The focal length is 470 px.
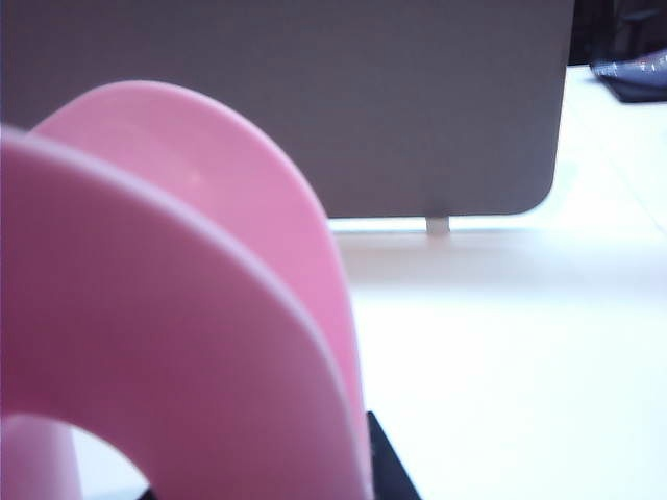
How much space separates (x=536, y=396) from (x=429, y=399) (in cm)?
6.5

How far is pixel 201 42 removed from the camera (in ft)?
1.401

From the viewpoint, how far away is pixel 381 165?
1.514 feet

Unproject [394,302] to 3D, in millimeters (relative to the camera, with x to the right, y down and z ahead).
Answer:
(47, 46, 400)

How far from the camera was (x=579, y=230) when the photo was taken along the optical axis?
0.464 metres

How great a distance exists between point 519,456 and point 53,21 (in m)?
0.521

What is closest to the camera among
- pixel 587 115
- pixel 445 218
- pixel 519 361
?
pixel 519 361

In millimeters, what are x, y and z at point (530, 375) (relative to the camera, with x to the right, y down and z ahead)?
(126, 84, 313)

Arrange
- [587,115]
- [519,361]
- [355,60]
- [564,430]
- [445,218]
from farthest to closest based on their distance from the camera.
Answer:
[587,115], [445,218], [355,60], [519,361], [564,430]

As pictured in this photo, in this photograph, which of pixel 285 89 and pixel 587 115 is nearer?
pixel 285 89

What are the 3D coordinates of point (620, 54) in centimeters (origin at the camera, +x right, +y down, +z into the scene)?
(133.2, -91.9, 225.1)

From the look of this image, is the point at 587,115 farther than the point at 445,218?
Yes

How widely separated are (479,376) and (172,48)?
383mm

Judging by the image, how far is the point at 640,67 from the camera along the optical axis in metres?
0.856

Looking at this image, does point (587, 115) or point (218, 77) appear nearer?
point (218, 77)

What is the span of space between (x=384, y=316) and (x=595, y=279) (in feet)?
0.585

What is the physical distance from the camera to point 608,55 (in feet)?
7.126

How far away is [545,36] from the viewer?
1.249 ft

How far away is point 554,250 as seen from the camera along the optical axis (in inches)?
17.31

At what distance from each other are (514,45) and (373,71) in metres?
0.116

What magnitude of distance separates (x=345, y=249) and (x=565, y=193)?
0.858 feet

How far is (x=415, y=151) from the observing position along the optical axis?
44.9 cm

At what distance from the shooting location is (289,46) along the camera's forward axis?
1.367 ft
